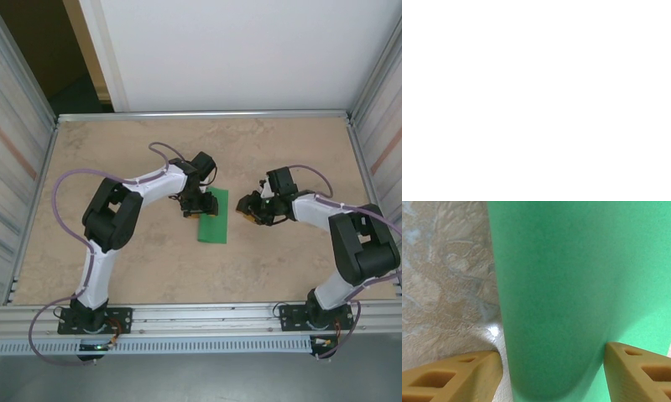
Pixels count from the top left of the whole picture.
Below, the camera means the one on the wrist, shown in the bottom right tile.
Prompt: In the wrist camera image, what side-to-side and up-down translation aligns the tool tip with the paper @ (591, 242)? I need it in inches. Reply in plain English.
Response: Jog 0.6 inches to the right and 1.9 inches up.

